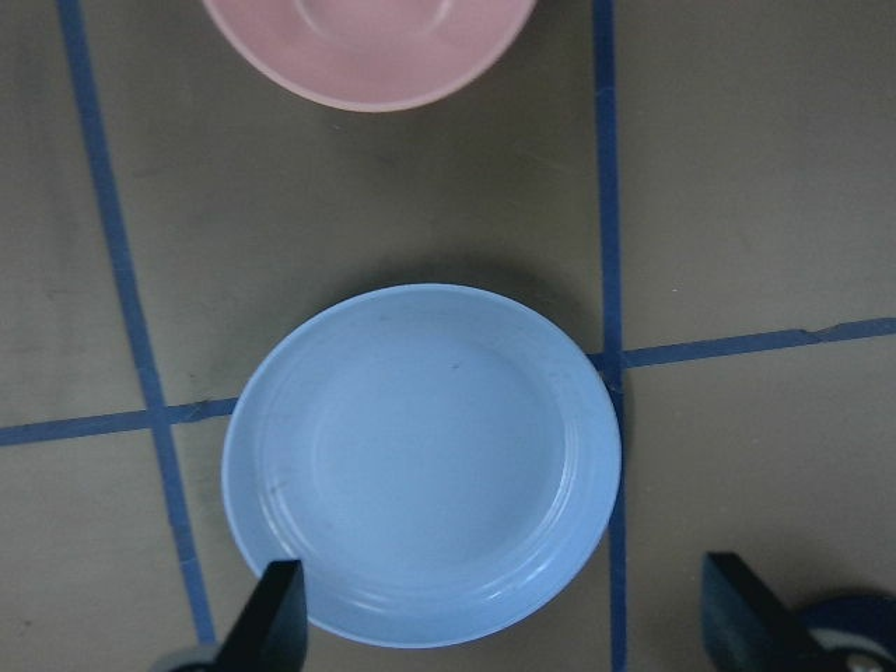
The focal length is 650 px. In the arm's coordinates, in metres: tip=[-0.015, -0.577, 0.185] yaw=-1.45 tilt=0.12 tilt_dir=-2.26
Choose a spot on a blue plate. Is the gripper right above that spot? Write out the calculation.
Blue plate: pixel (422, 448)
Going straight down, the gripper lands at: (447, 385)
Offset right in the picture ≈ -0.014 m
Offset up in the picture ≈ -0.035 m
Picture right, in the arm's axes = (cos(yaw), sin(yaw)) = (cos(-1.45), sin(-1.45)) = (0.121, -0.993)
Picture up, in the arm's axes = (-sin(yaw), cos(yaw)) = (0.993, 0.121)
Move = offset right × picture right + offset up × picture up = -0.014 × (0.121, -0.993) + (-0.035) × (0.993, 0.121) = (-0.036, 0.010) m
Goal = tip + move = (-0.015, -0.577) + (-0.036, 0.010) = (-0.051, -0.567) m
Distance to move = √((-0.036)² + 0.010²) = 0.037 m
Lined up (within 0.02 m)? 0.037 ≥ 0.02, so no
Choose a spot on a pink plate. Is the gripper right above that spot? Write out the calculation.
Pink plate: pixel (350, 55)
Going straight down, the gripper lands at: (447, 385)
Offset right in the picture ≈ -0.039 m
Offset up in the picture ≈ 0.156 m
Picture right, in the arm's axes = (cos(yaw), sin(yaw)) = (cos(-1.45), sin(-1.45)) = (0.121, -0.993)
Picture up, in the arm's axes = (-sin(yaw), cos(yaw)) = (0.993, 0.121)
Move = offset right × picture right + offset up × picture up = -0.039 × (0.121, -0.993) + 0.156 × (0.993, 0.121) = (0.150, 0.058) m
Goal = tip + move = (-0.015, -0.577) + (0.150, 0.058) = (0.135, -0.519) m
Distance to move = √(0.150² + 0.058²) = 0.161 m
Lined up (within 0.02 m)? 0.161 ≥ 0.02, so no
